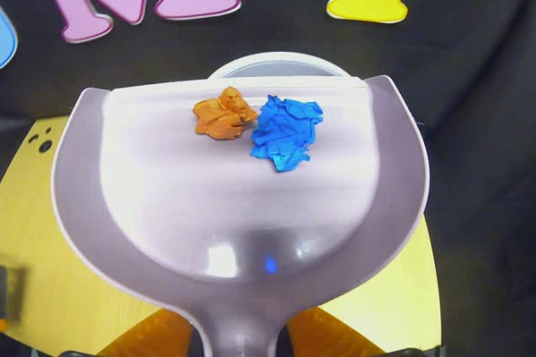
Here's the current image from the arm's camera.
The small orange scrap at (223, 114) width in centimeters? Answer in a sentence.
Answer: It measures about 3.6 centimeters.
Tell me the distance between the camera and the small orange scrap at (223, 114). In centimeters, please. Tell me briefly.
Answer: 16.5 centimeters.
